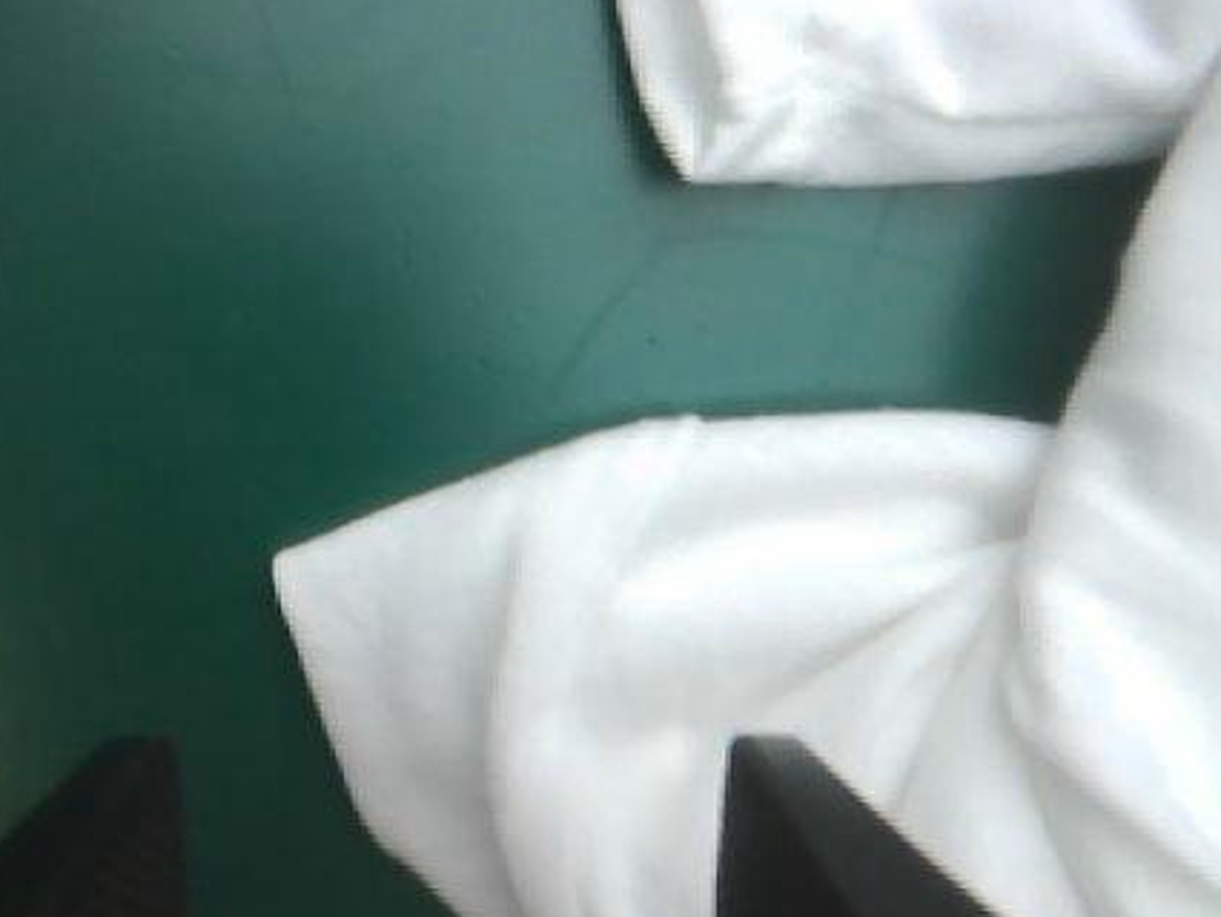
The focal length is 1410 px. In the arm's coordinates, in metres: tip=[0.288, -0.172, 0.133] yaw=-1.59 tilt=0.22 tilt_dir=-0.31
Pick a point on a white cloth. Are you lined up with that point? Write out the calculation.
White cloth: pixel (1081, 649)
Spot straight below the gripper: (435, 673)
Gap right in the picture: about 0.069 m
Gap up in the picture: about 0.005 m
Picture right, in the arm's axes = (cos(yaw), sin(yaw)) = (cos(-1.59), sin(-1.59)) = (-0.019, -1.000)
Picture up, in the arm's axes = (-sin(yaw), cos(yaw)) = (1.000, -0.019)
Move = gap right * picture right + gap up * picture up = 0.069 * (-0.019, -1.000) + 0.005 * (1.000, -0.019) = (0.004, -0.069) m
Goal = tip + move = (0.288, -0.172) + (0.004, -0.069) = (0.292, -0.241) m
Distance to move = sqrt(0.004^2 + (-0.069)^2) = 0.069 m
Lined up (within 0.02 m)? 0.069 >= 0.02, so no
